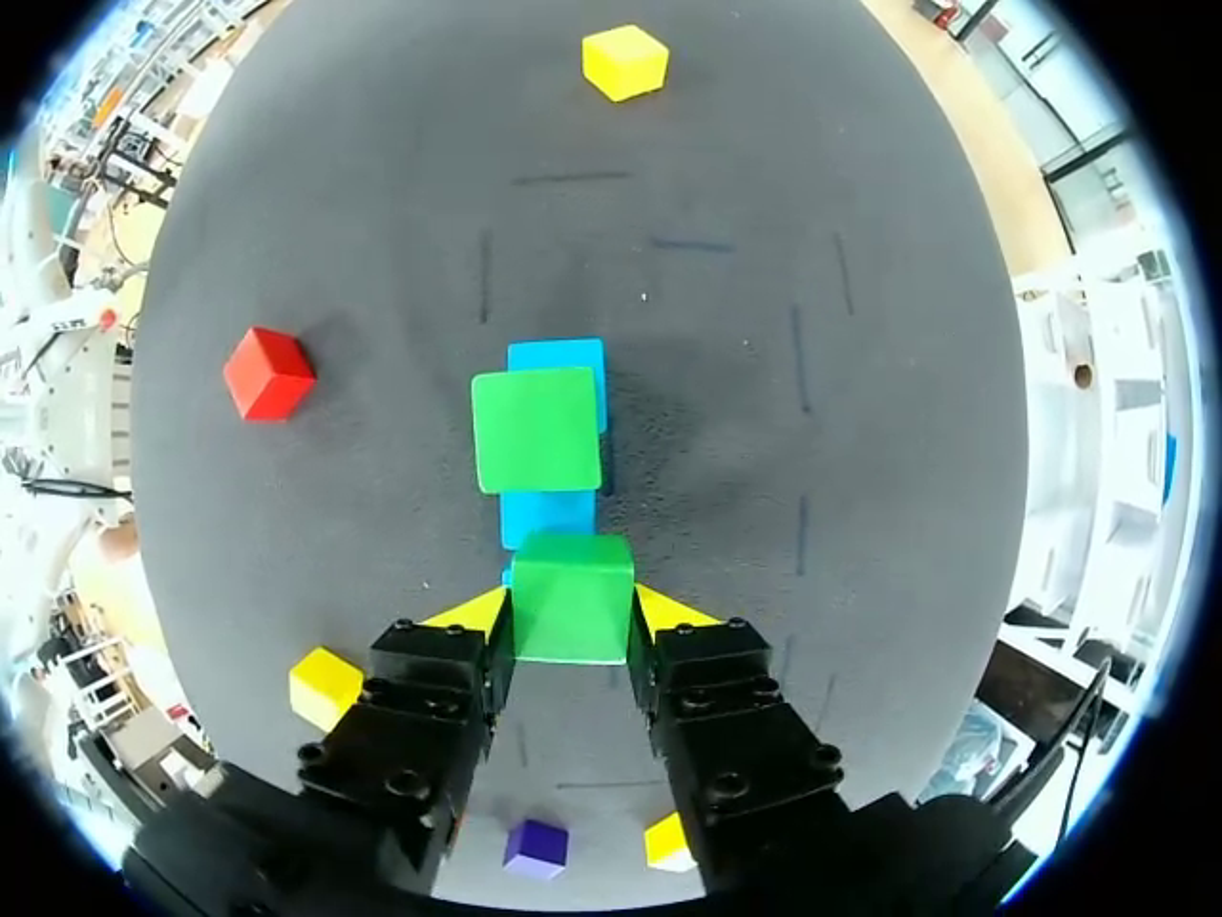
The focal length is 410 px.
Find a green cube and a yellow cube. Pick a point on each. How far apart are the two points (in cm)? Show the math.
Green cube: at (537, 415), depth ~ 9.6 cm
Yellow cube: at (325, 682), depth ~ 13.9 cm
Offset across the image ~ 16.6 cm
Depth offset = 13.9 - 9.6 = 4.3 cm
Total distance = sqrt(offset across the image**2 + depth offset**2) = sqrt(16.6**2 + 4.3**2) = 17.1 cm
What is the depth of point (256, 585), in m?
0.163
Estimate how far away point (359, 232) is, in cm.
15.4
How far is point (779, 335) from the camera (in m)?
0.151
